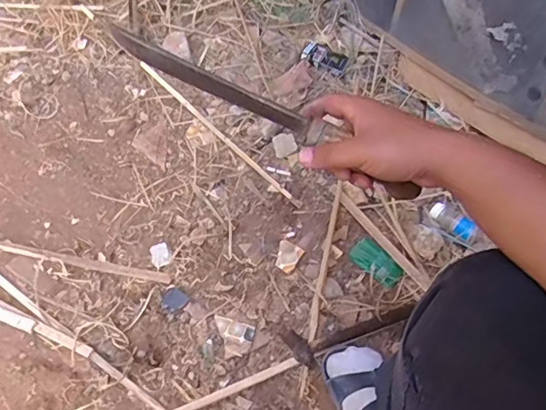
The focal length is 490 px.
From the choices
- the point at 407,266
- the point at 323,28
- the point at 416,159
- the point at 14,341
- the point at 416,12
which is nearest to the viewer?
the point at 416,159

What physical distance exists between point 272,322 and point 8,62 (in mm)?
890

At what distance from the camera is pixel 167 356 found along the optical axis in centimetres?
80.1

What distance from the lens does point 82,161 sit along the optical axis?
103.8cm

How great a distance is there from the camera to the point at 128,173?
102.1cm

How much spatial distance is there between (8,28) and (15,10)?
0.057 m

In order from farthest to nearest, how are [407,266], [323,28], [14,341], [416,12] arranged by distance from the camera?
[323,28] → [416,12] → [407,266] → [14,341]

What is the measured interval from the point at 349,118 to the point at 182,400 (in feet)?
1.702

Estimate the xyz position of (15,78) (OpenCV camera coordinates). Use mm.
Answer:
(-600, -295, 1143)

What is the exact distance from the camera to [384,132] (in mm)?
427

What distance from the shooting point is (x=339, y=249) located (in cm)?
92.9

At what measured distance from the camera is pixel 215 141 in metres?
1.061

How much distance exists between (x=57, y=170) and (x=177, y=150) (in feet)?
0.819

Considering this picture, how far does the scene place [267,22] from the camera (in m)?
1.250

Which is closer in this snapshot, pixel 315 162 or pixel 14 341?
pixel 315 162

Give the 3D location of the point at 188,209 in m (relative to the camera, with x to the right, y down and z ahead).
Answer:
(-0.168, 0.008, 0.974)

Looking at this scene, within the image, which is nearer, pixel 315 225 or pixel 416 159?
pixel 416 159

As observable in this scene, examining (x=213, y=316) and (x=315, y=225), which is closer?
(x=213, y=316)

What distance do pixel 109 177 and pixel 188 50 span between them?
1.200 ft

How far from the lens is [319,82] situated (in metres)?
1.143

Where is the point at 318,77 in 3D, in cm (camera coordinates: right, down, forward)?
(10.9, -30.3, 116.8)

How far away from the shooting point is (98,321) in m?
0.829

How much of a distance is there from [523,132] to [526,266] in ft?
2.193
